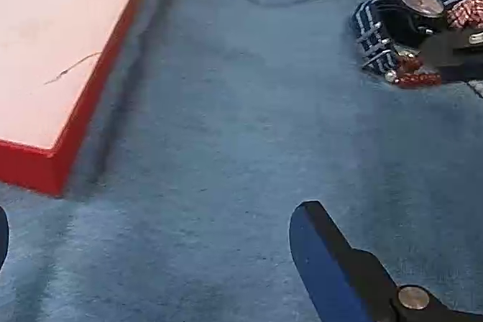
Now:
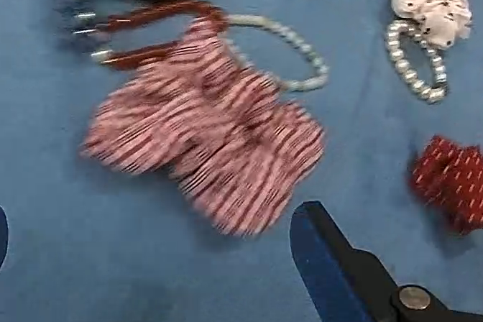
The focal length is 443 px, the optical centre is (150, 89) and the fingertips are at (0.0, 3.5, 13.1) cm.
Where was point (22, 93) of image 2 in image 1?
[344, 104]
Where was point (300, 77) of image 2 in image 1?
out of view
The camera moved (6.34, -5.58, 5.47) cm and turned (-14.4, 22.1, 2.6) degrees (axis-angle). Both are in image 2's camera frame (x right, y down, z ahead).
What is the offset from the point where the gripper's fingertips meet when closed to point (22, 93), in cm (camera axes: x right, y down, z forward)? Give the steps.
In image 1: (344, 104)
Lens distortion: too large to triangulate
Depth by eye: about 17.3 cm
Right of the camera: about -5.2 cm
Down from the camera: about 0.2 cm
Offset = (right, down, depth) - fingertips = (-5.2, 0.2, 17.3) - (0.0, 3.5, 13.1) = (-5.2, -3.3, 4.2) cm
Between the fingers? no
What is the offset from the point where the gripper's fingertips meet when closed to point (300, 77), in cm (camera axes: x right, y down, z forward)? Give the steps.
In image 1: out of view, so can't triangulate
Depth by eye: about 23.5 cm
Right of the camera: about 8.2 cm
Down from the camera: about -0.7 cm
Offset = (right, down, depth) - fingertips = (8.2, -0.7, 23.5) - (0.0, 3.5, 13.1) = (8.2, -4.2, 10.4) cm
Between the fingers? no
